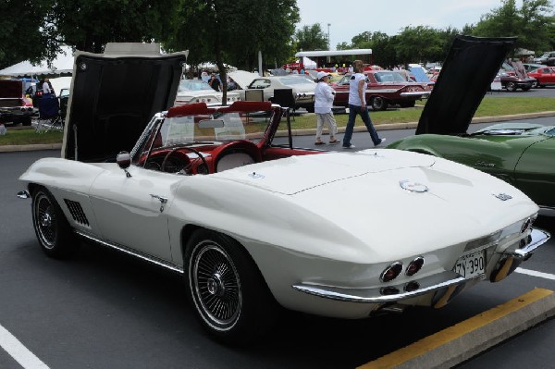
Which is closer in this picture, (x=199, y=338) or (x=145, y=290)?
(x=199, y=338)

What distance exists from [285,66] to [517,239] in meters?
68.6

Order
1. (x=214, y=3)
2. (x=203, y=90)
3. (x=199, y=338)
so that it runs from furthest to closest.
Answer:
(x=203, y=90) → (x=214, y=3) → (x=199, y=338)

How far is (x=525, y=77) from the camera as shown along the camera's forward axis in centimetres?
3606

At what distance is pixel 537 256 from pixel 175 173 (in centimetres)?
326

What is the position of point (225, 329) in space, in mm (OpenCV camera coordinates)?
(-303, 841, 3826)

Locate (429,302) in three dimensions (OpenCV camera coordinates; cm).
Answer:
(79, 61, 342)

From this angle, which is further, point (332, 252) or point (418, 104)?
point (418, 104)

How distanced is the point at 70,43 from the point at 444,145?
1390 cm

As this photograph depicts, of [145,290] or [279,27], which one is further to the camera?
[279,27]

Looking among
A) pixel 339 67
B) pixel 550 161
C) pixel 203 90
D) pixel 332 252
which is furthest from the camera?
pixel 339 67

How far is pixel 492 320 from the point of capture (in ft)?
12.8

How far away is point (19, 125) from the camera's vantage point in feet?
82.7

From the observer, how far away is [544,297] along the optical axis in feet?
14.0

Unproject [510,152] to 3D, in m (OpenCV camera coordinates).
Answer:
(2.19, -0.30, 6.22)

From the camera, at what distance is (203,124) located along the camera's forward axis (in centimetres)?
504

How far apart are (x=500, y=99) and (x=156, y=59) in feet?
74.1

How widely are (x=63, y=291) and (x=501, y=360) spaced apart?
3178mm

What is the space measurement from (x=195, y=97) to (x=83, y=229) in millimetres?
18361

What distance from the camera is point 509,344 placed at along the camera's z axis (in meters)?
3.84

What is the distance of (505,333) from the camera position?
387 centimetres

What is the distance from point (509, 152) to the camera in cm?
622

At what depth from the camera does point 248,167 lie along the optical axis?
13.9 ft
